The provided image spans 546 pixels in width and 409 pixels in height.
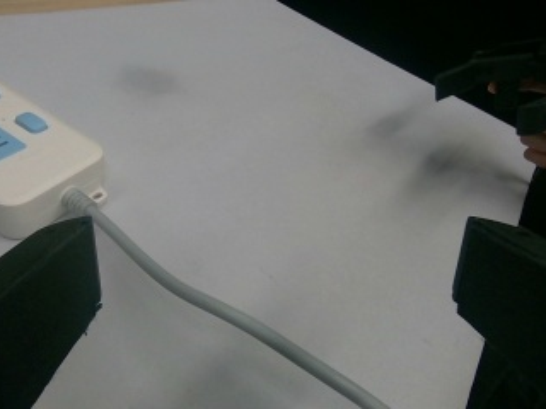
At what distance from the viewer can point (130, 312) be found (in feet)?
0.61

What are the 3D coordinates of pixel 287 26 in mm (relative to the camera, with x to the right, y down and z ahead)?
(21, -269, 561)

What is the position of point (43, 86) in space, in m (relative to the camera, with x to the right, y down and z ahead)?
(-0.189, -0.098, 0.289)

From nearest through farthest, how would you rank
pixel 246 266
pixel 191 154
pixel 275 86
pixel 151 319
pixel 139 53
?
pixel 151 319
pixel 246 266
pixel 191 154
pixel 139 53
pixel 275 86

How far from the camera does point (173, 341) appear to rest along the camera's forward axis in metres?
0.18

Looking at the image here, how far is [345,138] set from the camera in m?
0.38

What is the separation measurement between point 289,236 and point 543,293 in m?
0.20

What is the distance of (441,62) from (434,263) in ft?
1.60

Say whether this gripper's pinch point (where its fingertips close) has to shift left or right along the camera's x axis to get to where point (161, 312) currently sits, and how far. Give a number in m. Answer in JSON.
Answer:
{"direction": "left", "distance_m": 0.059}

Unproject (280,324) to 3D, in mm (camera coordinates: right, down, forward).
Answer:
(4, 68, 211)

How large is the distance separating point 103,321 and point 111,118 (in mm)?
175

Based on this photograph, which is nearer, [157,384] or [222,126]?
[157,384]

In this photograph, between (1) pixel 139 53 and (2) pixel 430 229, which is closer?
(2) pixel 430 229

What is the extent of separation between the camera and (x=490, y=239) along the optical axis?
0.08 meters

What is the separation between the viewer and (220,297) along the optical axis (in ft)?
0.69

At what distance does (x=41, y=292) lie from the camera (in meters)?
0.06

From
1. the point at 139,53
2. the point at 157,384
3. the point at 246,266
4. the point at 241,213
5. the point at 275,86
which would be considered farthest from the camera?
the point at 275,86

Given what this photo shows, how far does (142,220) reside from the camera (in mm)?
229

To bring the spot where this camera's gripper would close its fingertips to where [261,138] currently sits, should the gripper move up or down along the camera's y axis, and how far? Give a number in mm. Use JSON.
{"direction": "up", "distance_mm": 67}

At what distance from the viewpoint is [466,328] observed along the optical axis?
256 millimetres

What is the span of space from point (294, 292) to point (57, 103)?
0.23 meters

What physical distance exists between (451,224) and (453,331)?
115 mm

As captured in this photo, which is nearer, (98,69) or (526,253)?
(526,253)

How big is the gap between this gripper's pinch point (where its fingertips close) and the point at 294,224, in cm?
15.9

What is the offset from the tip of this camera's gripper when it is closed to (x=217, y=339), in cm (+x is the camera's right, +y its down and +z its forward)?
(-2.9, 6.3, 7.8)

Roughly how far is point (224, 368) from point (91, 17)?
40.2 centimetres

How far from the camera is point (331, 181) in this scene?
32.4 cm
